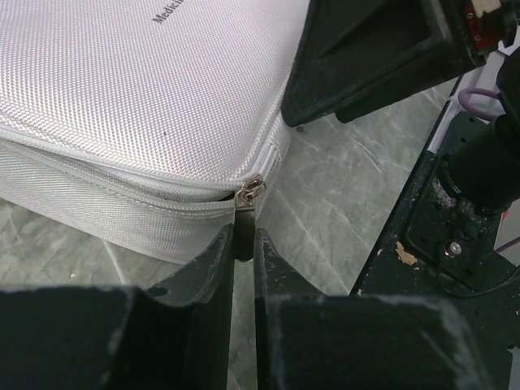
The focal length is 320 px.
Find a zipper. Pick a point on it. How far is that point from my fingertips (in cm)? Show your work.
Where the fingertips would meet: at (246, 235), depth ≈ 14.9 cm
Zipper: at (248, 195), depth ≈ 13.6 cm
Forward = object depth - fingertip depth = 13.6 - 14.9 = -1.3 cm
Right of the fingertips ≈ 0.1 cm
Down from the fingertips ≈ -1.8 cm
Straight-line distance = sqrt(forward^2 + right^2 + down^2) = sqrt((-1.3)^2 + 0.1^2 + (-1.8)^2) = 2.2 cm
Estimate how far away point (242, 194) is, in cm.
13.6
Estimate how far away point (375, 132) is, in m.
0.309
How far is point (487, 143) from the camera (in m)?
0.245
